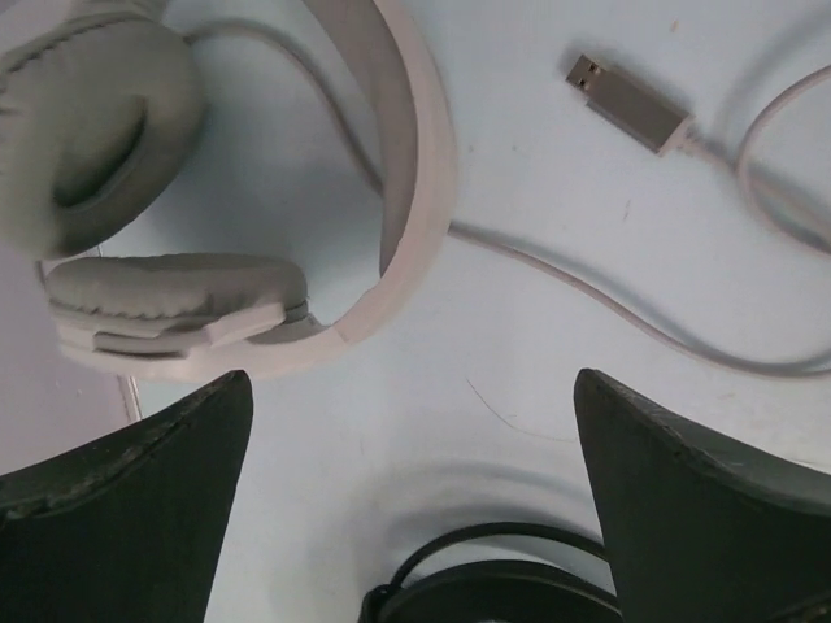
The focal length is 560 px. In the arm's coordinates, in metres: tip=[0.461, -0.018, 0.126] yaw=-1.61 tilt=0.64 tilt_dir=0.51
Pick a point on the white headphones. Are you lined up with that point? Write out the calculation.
White headphones: at (69, 113)
Going straight down, the gripper lands at: (509, 272)
Offset right in the image: about -0.158 m
Offset up in the image: about 0.068 m
Image right, in the arm's axes = (cos(yaw), sin(yaw)) = (cos(-1.61), sin(-1.61)) = (-0.039, -0.999)
Image up, in the arm's axes = (-sin(yaw), cos(yaw)) = (0.999, -0.039)
Move = offset right * image right + offset up * image up = -0.158 * (-0.039, -0.999) + 0.068 * (0.999, -0.039) = (0.074, 0.155) m
Goal = tip + move = (0.461, -0.018) + (0.074, 0.155) = (0.535, 0.137) m
Length of the move = sqrt(0.074^2 + 0.155^2) = 0.172 m
Lined up (within 0.02 m)? 0.172 >= 0.02, so no
